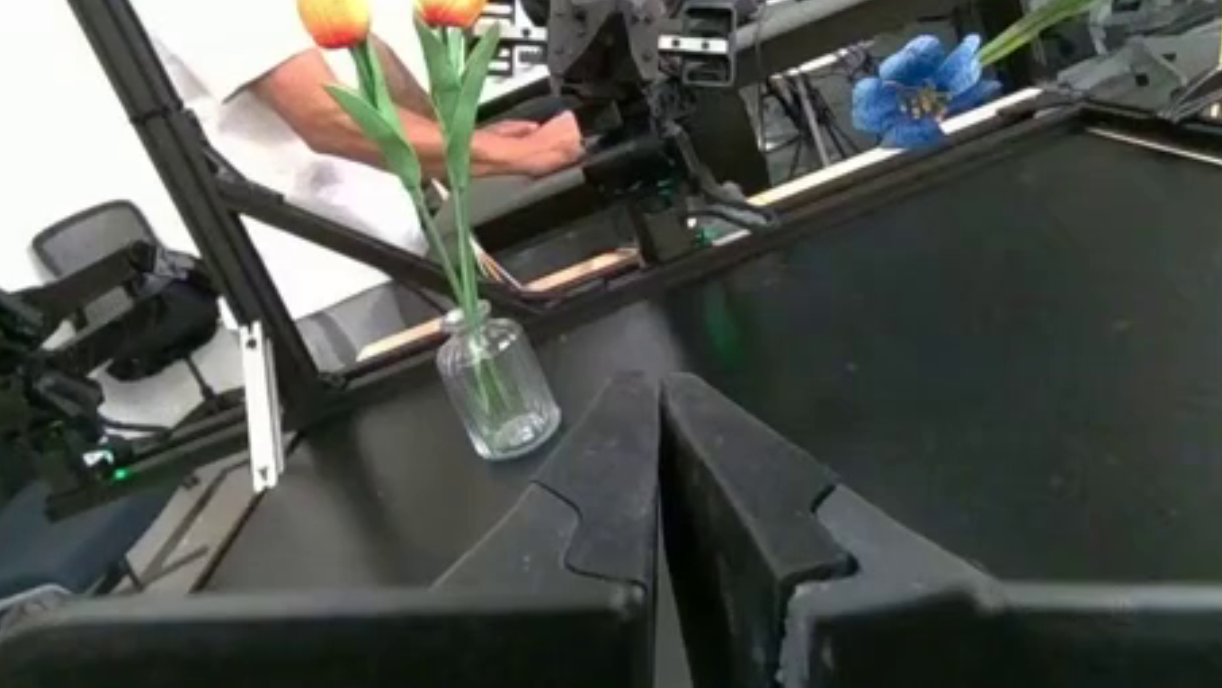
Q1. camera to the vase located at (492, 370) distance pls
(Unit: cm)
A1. 55.5 cm.

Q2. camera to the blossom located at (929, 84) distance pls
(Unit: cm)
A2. 22.6 cm.

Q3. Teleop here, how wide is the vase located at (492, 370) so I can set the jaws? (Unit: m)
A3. roughly 0.061 m

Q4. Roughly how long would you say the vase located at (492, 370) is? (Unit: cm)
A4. It's 9.3 cm long.

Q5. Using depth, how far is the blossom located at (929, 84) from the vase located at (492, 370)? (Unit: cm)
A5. The distance is about 38.0 cm.

